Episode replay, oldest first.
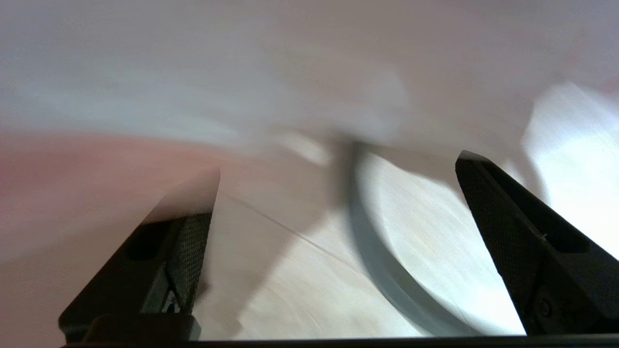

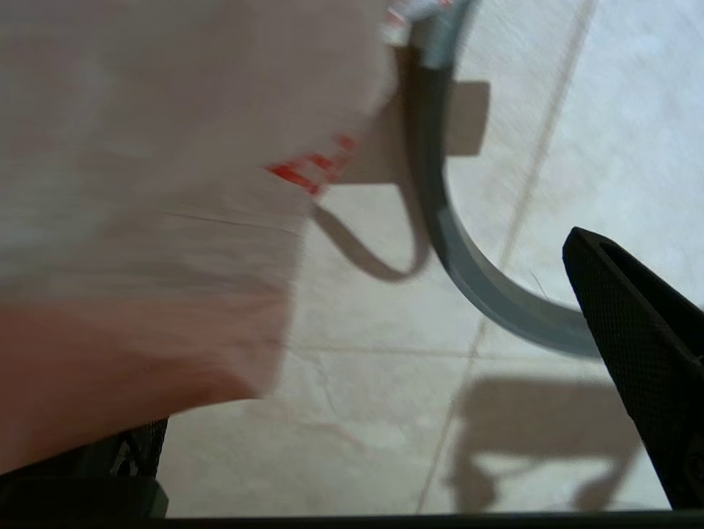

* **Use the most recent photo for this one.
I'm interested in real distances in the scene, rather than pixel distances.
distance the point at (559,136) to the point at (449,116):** 52 mm
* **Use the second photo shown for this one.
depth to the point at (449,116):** 199 mm
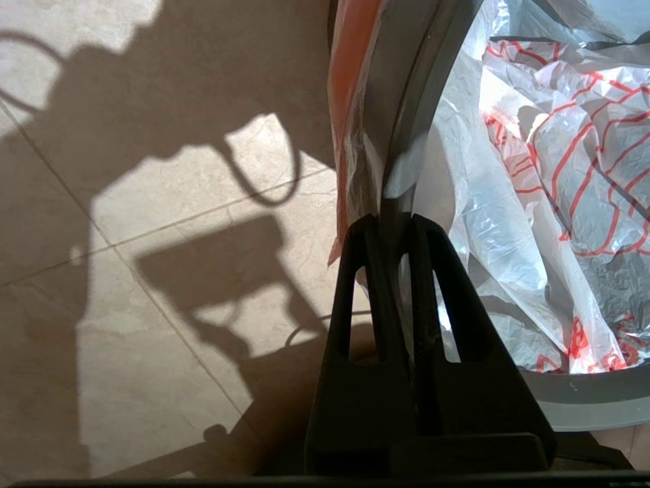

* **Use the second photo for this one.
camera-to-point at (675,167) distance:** 228 mm
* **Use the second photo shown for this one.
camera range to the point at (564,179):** 226 mm
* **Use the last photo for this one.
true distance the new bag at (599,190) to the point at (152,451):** 656 mm
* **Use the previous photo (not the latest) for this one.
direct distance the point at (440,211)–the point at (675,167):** 112 mm
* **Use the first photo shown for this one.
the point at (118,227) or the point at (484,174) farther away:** the point at (118,227)
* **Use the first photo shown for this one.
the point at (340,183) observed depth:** 242 mm
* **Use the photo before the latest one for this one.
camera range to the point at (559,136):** 211 mm
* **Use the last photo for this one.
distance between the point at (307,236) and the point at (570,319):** 324 mm
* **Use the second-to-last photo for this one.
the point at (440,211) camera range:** 231 mm
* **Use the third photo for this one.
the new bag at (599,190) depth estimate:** 212 mm
